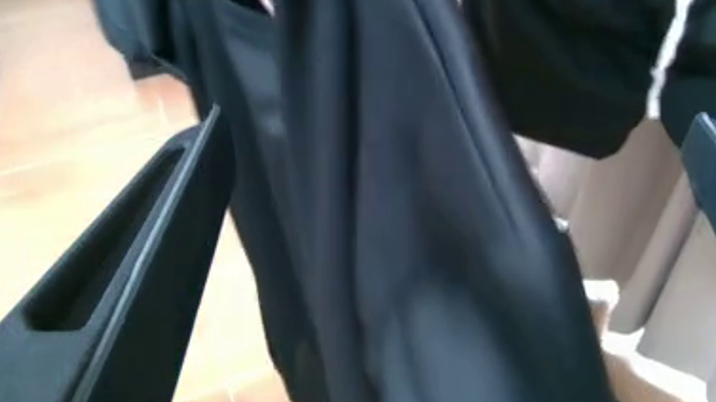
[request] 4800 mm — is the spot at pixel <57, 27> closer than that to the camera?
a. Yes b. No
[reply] a
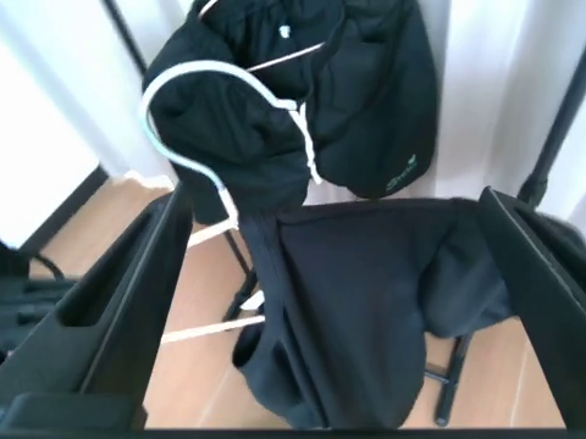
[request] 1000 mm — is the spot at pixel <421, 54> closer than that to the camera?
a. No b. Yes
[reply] b
